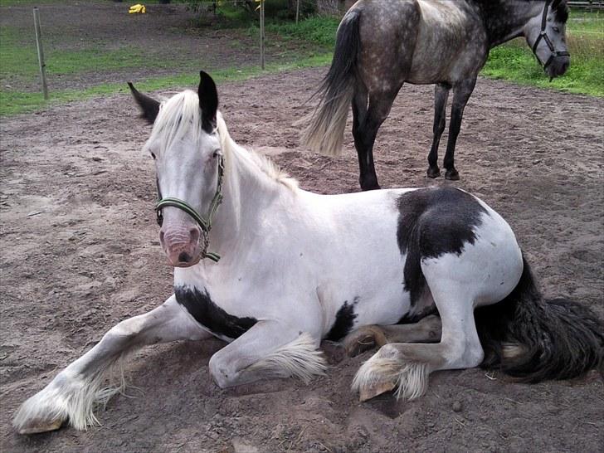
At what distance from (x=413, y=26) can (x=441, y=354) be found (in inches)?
150

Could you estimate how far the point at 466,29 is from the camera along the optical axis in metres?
5.83

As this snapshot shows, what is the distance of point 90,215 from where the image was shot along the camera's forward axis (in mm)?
4812

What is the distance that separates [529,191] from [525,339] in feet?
9.76

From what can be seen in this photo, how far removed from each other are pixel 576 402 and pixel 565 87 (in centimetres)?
922

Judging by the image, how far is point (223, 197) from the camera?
8.34ft

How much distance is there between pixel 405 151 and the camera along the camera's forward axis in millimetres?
6637

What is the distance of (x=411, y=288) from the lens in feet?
9.53

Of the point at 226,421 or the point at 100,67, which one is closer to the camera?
the point at 226,421

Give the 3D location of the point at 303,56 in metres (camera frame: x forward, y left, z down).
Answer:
(14.18, -0.03, -4.54)

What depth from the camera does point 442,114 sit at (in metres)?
6.16

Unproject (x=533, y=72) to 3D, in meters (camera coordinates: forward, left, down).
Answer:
(11.19, -4.85, -3.23)

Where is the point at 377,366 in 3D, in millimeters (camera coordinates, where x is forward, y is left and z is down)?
(2547, -363, 668)

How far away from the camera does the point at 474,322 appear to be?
9.64 ft

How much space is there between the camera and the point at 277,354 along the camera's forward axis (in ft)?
8.50

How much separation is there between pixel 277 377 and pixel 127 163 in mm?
4157

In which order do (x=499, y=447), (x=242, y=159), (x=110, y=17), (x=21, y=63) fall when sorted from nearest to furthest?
1. (x=499, y=447)
2. (x=242, y=159)
3. (x=21, y=63)
4. (x=110, y=17)

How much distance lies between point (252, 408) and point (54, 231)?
9.51 ft

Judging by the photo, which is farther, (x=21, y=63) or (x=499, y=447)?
(x=21, y=63)

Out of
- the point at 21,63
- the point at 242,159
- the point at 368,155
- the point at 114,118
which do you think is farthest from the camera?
the point at 21,63

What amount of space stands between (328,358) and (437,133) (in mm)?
3971

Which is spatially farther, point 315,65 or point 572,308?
point 315,65

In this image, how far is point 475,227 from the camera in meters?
2.79
